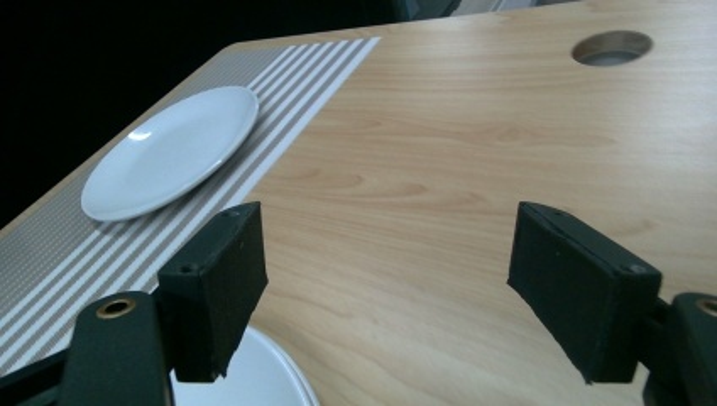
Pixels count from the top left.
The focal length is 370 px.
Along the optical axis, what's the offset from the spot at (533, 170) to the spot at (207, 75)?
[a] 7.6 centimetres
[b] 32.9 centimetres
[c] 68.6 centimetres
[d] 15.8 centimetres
b

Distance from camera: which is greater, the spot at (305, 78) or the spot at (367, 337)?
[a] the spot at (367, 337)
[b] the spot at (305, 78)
b

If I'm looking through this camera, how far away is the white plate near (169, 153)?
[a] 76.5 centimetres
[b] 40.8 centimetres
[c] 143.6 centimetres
b

